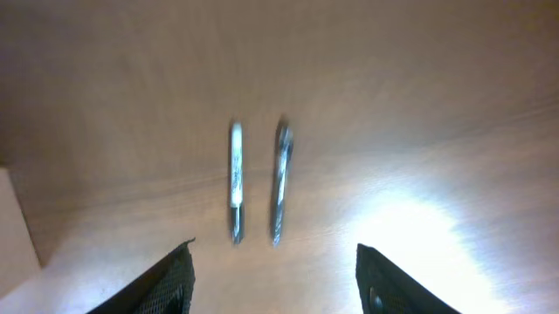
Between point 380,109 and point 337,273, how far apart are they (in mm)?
194

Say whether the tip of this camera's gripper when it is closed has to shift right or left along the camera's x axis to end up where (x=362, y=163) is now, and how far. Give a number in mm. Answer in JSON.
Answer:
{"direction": "right", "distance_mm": 91}

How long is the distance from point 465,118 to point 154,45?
12.61 inches

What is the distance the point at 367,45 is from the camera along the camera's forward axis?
0.272m

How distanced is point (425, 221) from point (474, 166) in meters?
0.078

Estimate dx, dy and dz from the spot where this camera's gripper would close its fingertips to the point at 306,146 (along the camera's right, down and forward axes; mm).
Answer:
(31, -44, 202)

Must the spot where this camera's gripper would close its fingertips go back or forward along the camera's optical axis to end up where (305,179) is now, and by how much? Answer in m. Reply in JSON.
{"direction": "forward", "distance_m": 0.211}

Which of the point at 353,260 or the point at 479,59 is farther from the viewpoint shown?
the point at 353,260

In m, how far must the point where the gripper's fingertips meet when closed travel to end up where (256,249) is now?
0.244

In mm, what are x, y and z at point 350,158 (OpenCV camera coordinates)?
(78, 2, 299)

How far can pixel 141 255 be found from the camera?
1.091 ft

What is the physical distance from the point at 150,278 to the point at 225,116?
235 mm

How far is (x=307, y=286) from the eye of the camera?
1.105 feet

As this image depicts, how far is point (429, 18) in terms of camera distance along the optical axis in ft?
0.872

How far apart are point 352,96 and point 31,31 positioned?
1.061ft

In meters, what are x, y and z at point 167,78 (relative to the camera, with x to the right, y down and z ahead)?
(-0.110, -0.078, 0.284)

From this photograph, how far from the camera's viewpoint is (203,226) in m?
0.321

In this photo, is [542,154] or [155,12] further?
[542,154]

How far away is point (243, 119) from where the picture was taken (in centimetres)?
29.2

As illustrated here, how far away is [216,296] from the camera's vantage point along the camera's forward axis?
13.52 inches

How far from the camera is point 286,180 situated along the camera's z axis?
1.005 ft

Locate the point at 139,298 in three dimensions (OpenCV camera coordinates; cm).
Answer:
(-2.9, 3.1, 6.0)

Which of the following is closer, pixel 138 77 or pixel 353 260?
pixel 138 77

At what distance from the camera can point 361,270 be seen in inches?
3.55

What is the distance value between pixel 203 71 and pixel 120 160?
133 millimetres
